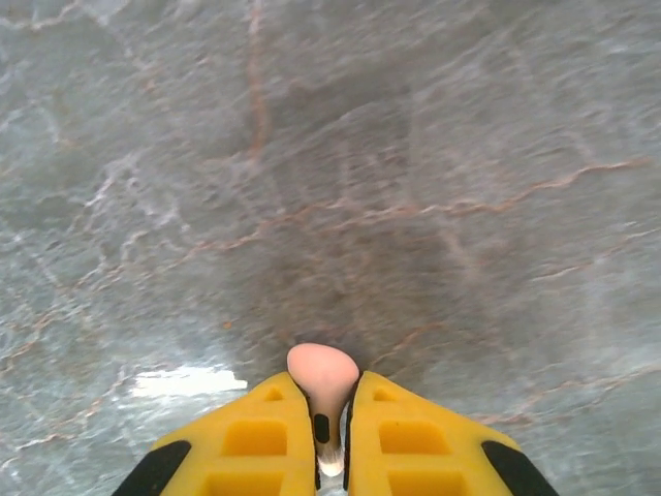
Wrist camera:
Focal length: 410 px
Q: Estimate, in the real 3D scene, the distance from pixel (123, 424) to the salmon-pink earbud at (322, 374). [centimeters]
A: ~5.4 centimeters
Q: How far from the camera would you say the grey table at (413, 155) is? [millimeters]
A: ~84 millimeters
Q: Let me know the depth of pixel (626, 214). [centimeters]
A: ~8.7 centimeters
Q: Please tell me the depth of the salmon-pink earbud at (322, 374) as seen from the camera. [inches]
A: ~3.6 inches
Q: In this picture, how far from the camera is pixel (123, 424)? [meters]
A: ~0.101 meters
